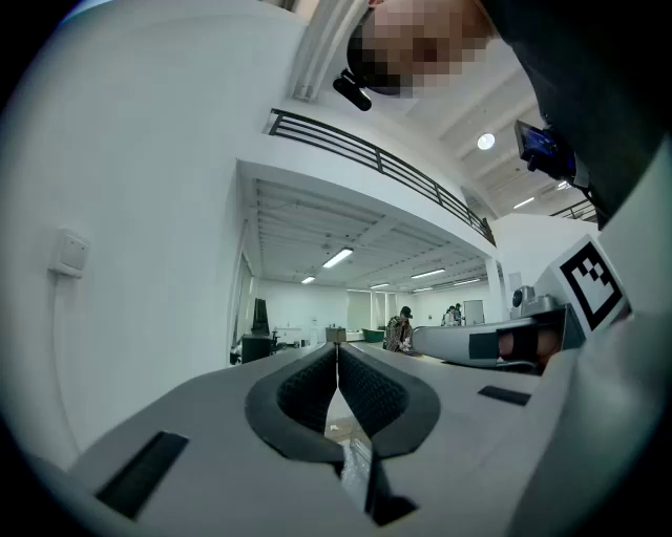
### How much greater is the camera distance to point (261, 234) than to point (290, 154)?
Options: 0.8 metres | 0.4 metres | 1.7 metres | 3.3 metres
1.7 metres

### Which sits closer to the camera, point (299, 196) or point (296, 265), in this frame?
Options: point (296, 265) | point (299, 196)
point (299, 196)

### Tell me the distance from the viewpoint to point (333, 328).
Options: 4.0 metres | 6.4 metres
6.4 metres

